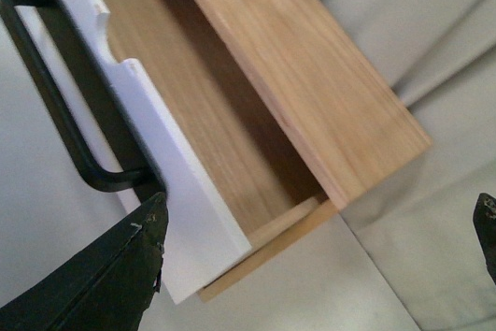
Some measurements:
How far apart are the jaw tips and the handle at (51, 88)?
around 20.0 cm
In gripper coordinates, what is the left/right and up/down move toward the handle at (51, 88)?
15.1 cm left, then 2.6 cm down
